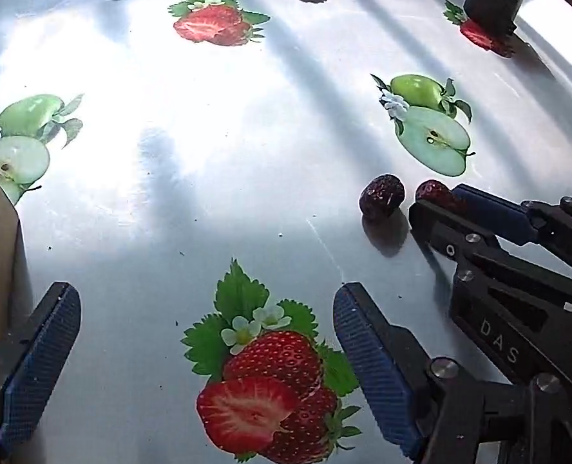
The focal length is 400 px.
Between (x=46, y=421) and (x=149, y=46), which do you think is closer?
(x=46, y=421)

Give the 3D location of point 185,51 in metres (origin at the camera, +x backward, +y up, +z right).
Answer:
(-0.245, 0.124, -0.067)

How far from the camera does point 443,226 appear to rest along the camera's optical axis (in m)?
0.18

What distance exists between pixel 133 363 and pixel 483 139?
10.00 inches

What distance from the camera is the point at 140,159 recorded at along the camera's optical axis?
0.653 ft

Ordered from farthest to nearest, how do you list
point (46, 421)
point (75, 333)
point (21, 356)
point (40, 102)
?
1. point (40, 102)
2. point (46, 421)
3. point (75, 333)
4. point (21, 356)

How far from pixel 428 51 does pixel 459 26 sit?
7.9 centimetres

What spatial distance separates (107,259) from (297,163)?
4.35 inches

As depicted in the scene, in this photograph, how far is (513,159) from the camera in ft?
0.81

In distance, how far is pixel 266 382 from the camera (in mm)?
159

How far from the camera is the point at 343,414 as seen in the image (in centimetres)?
15.8

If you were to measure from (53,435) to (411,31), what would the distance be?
1.218 ft

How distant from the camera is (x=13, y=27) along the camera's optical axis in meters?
0.24

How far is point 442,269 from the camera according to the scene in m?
0.20

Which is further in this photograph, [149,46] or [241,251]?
[149,46]

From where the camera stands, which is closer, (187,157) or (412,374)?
(412,374)

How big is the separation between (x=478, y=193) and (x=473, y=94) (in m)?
0.12

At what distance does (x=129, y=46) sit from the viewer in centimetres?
24.1

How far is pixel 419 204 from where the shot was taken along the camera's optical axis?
190mm

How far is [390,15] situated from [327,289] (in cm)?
26.2

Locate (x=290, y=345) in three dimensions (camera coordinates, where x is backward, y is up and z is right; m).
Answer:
(-0.168, -0.050, 0.003)

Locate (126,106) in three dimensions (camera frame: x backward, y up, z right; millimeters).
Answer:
(-214, 75, -94)

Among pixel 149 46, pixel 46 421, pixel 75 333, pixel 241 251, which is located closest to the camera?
pixel 75 333
